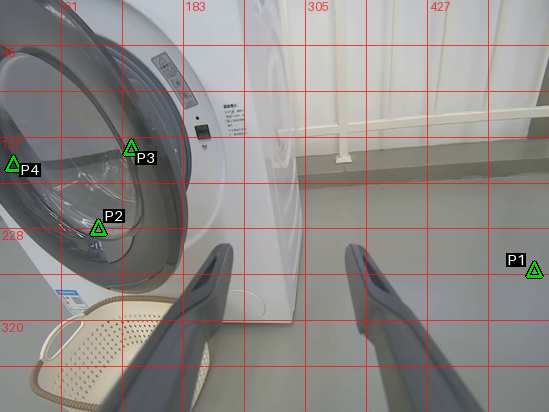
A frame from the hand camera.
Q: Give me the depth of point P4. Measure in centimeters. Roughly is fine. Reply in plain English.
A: Somewhere near 48 cm.
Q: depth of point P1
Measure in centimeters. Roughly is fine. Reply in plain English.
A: Approximately 62 cm.
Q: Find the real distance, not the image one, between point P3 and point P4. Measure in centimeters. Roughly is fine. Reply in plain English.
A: Roughly 34 cm in a straight line.
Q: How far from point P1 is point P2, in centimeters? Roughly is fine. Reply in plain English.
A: ~90 cm
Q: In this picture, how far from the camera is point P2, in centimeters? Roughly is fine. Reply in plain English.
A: About 48 cm.
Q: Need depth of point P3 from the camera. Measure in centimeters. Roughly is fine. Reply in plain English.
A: Somewhere near 31 cm.
